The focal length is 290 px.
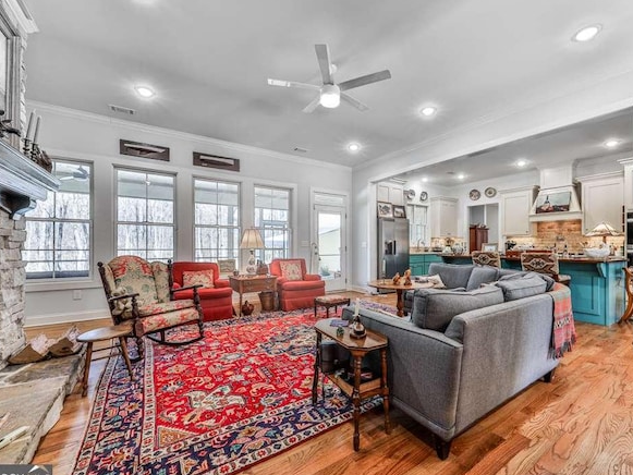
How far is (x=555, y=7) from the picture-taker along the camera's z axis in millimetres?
2096

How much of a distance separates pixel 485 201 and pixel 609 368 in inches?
240

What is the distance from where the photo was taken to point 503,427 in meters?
1.81

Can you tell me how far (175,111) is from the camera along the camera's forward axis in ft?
13.3

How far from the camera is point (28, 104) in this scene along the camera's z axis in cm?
381

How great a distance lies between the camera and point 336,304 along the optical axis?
4.01m

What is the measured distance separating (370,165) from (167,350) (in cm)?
502

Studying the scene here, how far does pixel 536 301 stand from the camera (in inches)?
78.5

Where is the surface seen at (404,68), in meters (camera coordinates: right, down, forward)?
(0.91, -1.74, 2.91)

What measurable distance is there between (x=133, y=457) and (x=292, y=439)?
32.8 inches

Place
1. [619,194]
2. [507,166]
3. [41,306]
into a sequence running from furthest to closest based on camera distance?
[507,166] > [619,194] > [41,306]

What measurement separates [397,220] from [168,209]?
15.5ft

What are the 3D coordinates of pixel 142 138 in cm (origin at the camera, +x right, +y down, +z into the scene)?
(-274, -156, 461)

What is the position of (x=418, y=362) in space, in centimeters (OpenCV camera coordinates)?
(57, 69, 163)

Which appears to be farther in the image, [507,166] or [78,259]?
[507,166]

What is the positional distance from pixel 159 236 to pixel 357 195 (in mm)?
4079

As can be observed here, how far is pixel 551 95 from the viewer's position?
3266 mm

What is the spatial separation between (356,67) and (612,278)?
4325 mm

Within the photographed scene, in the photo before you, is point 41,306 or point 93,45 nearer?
point 93,45

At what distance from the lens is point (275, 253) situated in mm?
5946

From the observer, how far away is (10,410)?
1738mm

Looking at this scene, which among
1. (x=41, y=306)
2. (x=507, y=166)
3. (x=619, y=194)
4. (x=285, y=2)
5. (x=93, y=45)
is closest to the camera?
(x=285, y=2)

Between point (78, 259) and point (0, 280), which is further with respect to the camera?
point (78, 259)
